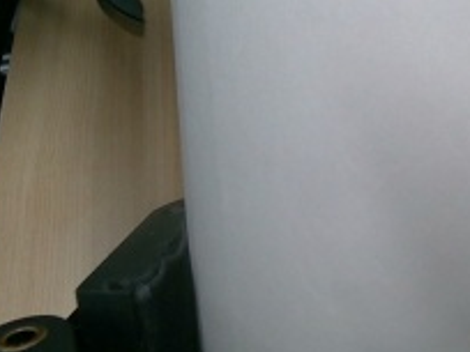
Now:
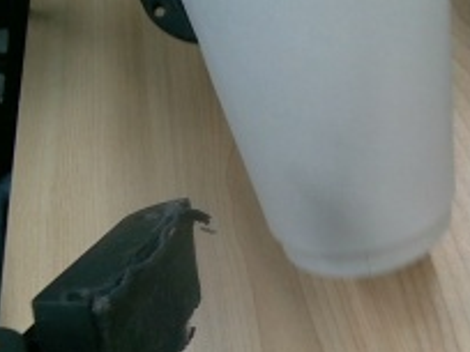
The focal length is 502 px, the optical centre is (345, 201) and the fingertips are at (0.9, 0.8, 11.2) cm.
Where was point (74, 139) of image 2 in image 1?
[62, 118]
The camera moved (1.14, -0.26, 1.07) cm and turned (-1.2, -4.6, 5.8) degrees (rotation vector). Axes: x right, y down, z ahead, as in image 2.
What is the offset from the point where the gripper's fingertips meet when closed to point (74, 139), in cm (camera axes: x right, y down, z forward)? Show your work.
In image 1: (62, 118)
Lens distortion: small
Corrected for the turn = (62, 118) rotated by (1.2, 4.6, -5.8) degrees = (105, 137)
Shift in x = 105 − 74 = 31 px
Pixels from centre = 105 − 345 = -240 px
Depth = (focal length × move right − pixels from centre × move ahead) ÷ shift = (502 × 1.14 − (-240) × 1.07) ÷ 31 = (572.28 − (-256.8)) ÷ 31 = 829.08 ÷ 31 = 26.7 cm
Right of the camera = (x − centre x) × depth ÷ focal length = (74 − 345) × 26.7 ÷ 502 = -14.4 cm
Down from the camera = (y − centre y) × depth ÷ focal length = (139 − 201) × 26.7 ÷ 502 = -3.3 cm
From the fingertips = (right, down, depth) − fingertips = (-14.4, -3.3, 26.7) − (0.9, 0.8, 11.2) = (-15.3, -4.1, 15.5) cm
Between the fingers? no
